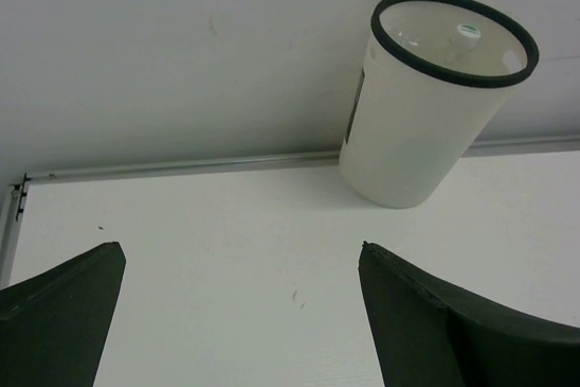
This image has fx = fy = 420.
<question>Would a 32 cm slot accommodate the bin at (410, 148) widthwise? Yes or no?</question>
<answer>yes</answer>
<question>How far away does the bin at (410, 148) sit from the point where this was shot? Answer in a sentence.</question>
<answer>The depth of the bin at (410, 148) is 52.9 cm.</answer>
